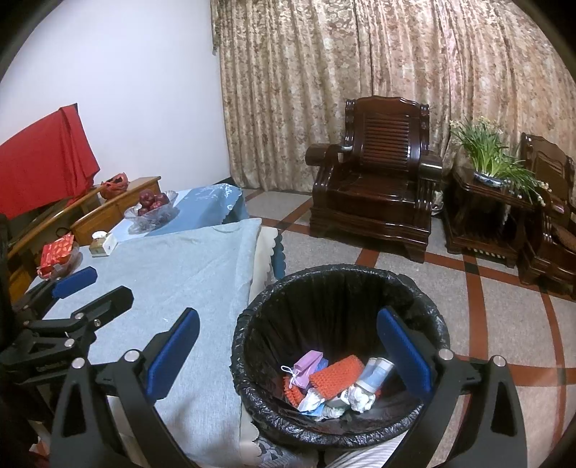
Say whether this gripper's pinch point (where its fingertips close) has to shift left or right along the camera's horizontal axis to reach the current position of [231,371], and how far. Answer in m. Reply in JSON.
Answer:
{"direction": "left", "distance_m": 0.082}

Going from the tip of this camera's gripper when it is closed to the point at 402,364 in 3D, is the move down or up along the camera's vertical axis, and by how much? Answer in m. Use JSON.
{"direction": "down", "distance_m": 0.018}

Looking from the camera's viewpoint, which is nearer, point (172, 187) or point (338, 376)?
point (338, 376)

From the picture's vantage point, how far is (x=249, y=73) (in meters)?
1.88

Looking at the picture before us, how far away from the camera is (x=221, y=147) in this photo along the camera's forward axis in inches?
96.44

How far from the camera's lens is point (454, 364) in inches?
2.31

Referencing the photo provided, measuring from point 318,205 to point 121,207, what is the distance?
140.4 centimetres

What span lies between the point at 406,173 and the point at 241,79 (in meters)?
2.03

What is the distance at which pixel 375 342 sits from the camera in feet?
1.37

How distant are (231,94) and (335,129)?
1366 millimetres

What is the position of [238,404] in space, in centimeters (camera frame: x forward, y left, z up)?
(24.1, 6.9, -22.0)

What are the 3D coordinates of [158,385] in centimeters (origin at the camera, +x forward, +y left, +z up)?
(6.2, 5.0, -5.4)

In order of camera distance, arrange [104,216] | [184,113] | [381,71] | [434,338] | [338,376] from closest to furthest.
[434,338] < [338,376] < [104,216] < [381,71] < [184,113]

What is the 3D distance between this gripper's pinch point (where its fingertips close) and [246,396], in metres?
0.20

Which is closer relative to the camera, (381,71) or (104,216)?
(104,216)

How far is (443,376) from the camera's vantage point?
5.5 centimetres

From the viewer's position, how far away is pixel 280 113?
2.01m

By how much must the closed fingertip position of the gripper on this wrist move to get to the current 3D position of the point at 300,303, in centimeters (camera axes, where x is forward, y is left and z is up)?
(29.5, -2.2, -7.8)

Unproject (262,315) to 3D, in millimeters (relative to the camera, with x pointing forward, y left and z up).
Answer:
(367, 44, -120)

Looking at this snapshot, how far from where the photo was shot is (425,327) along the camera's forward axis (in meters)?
0.30

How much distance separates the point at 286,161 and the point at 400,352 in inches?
94.49

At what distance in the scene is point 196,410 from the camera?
0.23m

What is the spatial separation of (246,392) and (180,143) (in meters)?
2.37

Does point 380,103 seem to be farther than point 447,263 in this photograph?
Yes

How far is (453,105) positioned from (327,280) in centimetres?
179.2

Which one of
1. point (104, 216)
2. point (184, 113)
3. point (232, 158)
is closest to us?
point (104, 216)

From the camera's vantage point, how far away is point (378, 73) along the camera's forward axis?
1297 millimetres
